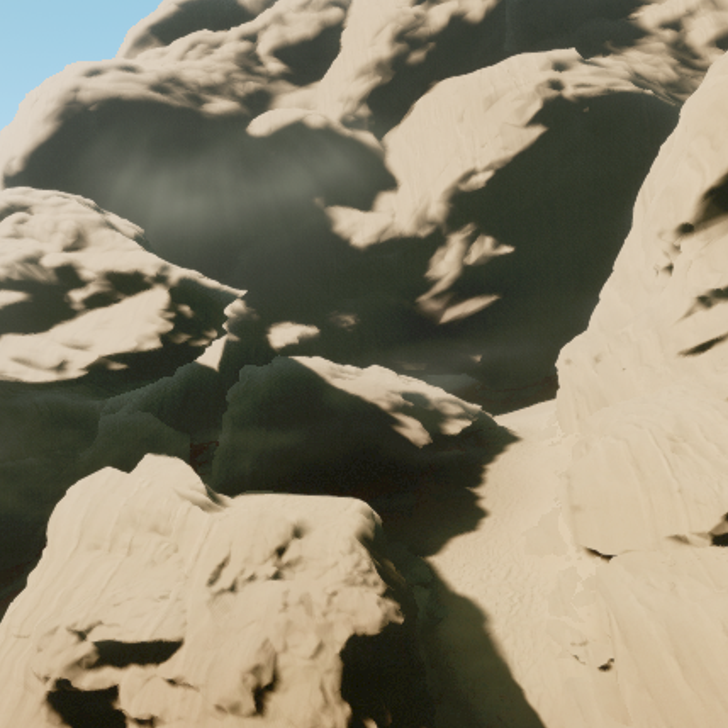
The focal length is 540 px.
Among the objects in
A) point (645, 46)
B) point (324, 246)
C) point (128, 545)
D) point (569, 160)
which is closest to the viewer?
point (128, 545)

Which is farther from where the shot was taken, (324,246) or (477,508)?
(324,246)

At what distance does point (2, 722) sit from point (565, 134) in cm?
7348

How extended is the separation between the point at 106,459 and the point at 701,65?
94501 millimetres

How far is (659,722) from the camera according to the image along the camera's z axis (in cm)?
1651

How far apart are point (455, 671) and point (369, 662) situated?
234 inches

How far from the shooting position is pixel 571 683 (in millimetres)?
19523

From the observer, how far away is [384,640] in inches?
692

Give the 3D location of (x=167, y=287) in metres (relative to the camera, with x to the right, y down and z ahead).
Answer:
(-13.03, -5.02, 34.94)

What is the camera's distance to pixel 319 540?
20.4 meters

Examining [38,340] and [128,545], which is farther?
[38,340]

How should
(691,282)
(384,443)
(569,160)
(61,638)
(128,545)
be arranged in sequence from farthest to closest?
(569,160) > (384,443) > (691,282) > (128,545) > (61,638)

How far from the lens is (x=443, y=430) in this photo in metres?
41.1

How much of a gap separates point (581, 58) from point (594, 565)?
72128 mm

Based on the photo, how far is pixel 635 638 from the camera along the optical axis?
61.6 feet

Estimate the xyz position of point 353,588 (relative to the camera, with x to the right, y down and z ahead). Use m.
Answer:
(-0.40, 7.76, 18.67)

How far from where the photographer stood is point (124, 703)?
48.7ft

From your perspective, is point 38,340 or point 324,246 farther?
point 324,246

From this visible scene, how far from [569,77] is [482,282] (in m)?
26.3

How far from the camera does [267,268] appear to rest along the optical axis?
73188mm

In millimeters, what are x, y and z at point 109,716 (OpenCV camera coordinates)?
(-7347, 10176, 14895)

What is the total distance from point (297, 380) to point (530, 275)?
1512 inches

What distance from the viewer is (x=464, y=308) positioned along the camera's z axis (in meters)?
69.5
